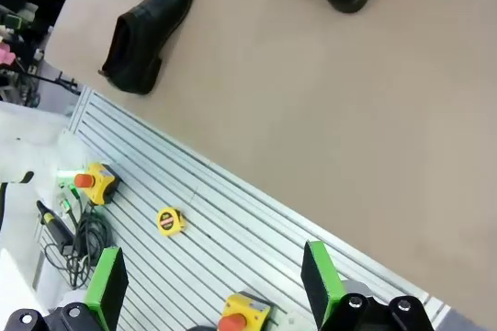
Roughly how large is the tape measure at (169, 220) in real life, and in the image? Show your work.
Actual size ≈ 5.9 cm
Endpoints: (163, 208), (175, 232)
Size in the image = √((175 − 163)² + (232 − 208)²) = 27 px
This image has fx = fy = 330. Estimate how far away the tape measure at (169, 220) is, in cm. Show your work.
Distance from the camera = focal length × actual size / size in the image = 330 × 5.9 / 27 = 72.1 cm
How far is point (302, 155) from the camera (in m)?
0.436
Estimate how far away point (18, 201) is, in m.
1.907
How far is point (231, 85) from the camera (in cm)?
50.8
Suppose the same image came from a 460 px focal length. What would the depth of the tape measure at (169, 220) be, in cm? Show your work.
Distance from the camera = focal length × actual size / size in the image = 460 × 5.9 / 27 = 100.5 cm
